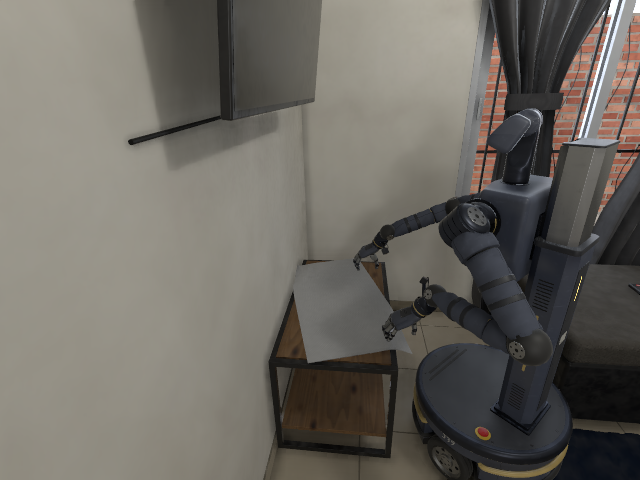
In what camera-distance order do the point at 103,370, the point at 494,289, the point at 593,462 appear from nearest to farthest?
1. the point at 103,370
2. the point at 494,289
3. the point at 593,462

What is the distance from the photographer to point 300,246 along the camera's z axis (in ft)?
6.06

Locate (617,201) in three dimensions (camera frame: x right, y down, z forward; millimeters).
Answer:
(1500, -194, 1718)

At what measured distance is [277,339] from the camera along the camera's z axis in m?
1.30

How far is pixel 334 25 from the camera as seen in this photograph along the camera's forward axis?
160.6cm

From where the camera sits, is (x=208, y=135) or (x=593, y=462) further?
(x=593, y=462)

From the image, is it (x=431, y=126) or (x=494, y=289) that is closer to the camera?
(x=494, y=289)

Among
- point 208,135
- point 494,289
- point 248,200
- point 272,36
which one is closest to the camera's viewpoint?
point 272,36

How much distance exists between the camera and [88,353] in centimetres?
40.5

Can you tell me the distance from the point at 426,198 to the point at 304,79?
1.15 m

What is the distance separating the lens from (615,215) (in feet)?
5.64

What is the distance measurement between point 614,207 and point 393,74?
1.31 m

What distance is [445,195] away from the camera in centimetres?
187.2

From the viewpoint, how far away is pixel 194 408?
67.5cm

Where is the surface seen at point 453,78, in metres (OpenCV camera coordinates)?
(0.642, -0.777, 1.639)

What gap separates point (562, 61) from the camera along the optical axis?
150.3cm

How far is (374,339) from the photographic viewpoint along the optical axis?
1267mm

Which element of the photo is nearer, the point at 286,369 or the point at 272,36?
the point at 272,36

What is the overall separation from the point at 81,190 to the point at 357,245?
68.56 inches

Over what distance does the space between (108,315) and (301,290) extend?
3.862ft

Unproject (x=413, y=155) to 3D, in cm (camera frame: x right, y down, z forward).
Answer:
(49.5, -44.8, 180.5)

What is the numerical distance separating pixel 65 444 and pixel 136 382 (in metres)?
0.12

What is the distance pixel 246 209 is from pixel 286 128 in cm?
61.9
